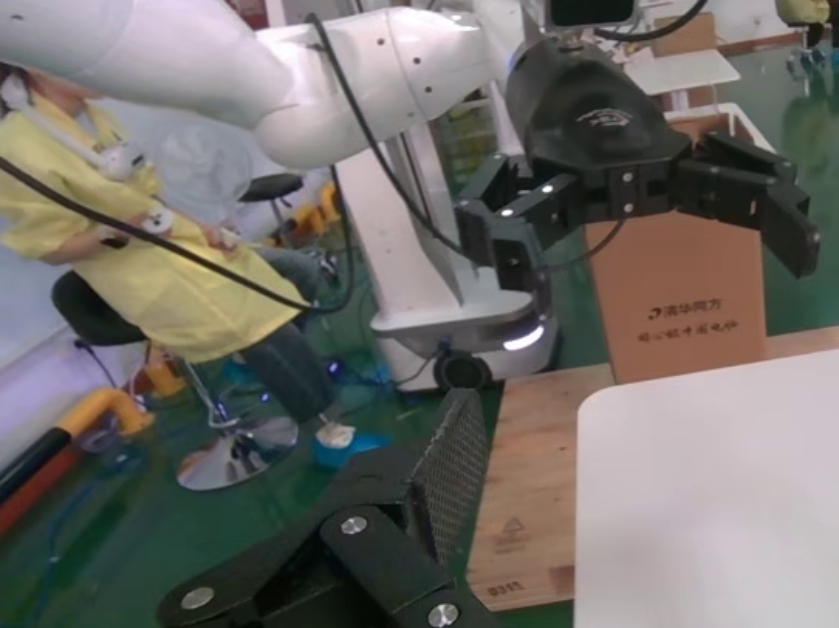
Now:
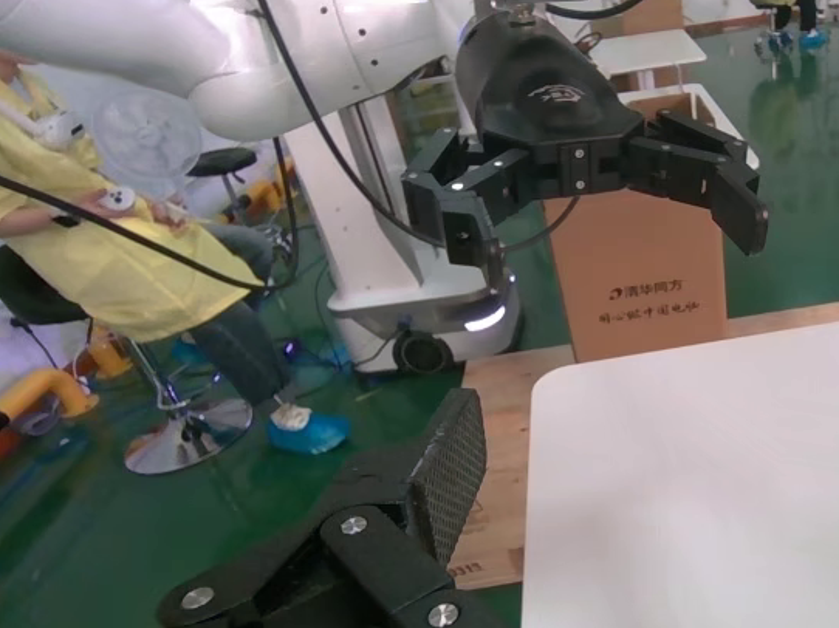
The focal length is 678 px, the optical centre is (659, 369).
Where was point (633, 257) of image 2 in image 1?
[671, 276]
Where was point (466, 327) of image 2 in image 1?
[505, 346]
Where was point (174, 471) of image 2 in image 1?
[223, 487]
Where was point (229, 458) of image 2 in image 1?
[276, 475]
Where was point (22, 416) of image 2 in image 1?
[83, 434]
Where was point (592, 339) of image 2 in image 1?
[631, 359]
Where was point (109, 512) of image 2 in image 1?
[162, 527]
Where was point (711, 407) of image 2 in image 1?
[754, 427]
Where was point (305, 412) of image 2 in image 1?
[349, 430]
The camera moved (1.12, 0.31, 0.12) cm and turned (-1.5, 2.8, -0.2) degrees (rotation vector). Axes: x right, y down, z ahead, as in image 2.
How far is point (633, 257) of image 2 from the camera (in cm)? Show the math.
Same point in image 1: (671, 276)
Lens distortion: small
With the camera's turn undone = (671, 276) rotated by (1.5, -2.8, 0.2) degrees = (638, 258)
Parallax in x = 638 − 633 = 5 px, too small to triangulate
Depth ≈ 144.6 cm
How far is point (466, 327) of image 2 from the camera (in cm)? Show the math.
Same point in image 1: (505, 346)
Lens distortion: small
With the camera's turn undone = (505, 346) rotated by (1.5, -2.8, 0.2) degrees = (470, 327)
Parallax in x = 470 − 466 = 4 px, too small to triangulate
Depth ≈ 216.7 cm
